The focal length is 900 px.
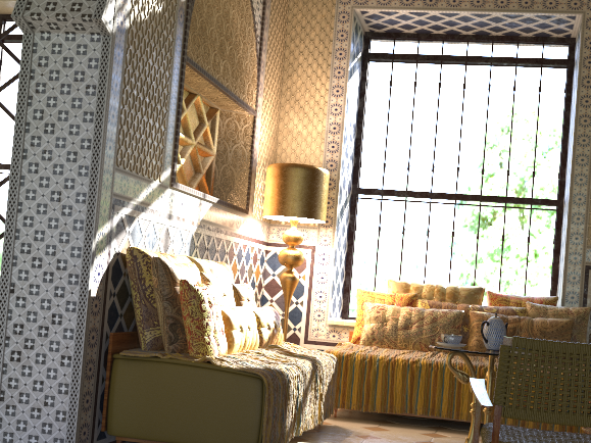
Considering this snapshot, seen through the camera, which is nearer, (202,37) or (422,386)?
(202,37)

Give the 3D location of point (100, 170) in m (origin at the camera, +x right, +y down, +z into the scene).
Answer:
(-1.41, -0.36, 6.65)

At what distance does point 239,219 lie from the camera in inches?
402

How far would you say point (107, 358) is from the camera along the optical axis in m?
7.04

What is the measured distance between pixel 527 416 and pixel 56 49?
438 cm

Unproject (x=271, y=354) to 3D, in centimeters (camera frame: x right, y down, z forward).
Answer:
(-22, 119, 802)

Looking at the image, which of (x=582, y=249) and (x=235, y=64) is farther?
(x=582, y=249)

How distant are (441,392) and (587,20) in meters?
4.87

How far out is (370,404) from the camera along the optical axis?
970cm

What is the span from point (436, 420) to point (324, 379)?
2.28 meters

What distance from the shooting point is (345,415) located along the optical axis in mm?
10047

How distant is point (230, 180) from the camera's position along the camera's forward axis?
10261 mm

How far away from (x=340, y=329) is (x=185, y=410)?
4.68 metres

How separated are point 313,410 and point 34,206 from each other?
3.08 metres

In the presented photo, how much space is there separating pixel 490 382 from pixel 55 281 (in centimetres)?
374

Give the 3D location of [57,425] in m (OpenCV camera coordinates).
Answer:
(-1.71, 1.47, 6.55)

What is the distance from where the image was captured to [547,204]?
38.4ft

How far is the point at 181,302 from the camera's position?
6995mm

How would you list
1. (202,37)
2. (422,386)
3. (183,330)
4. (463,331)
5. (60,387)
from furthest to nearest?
(463,331) → (422,386) → (202,37) → (183,330) → (60,387)

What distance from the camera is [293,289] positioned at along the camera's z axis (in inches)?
415

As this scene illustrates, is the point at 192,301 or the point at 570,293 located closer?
the point at 192,301

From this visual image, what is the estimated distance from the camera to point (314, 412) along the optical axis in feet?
26.6

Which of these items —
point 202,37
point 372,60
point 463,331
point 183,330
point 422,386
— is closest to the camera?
point 183,330
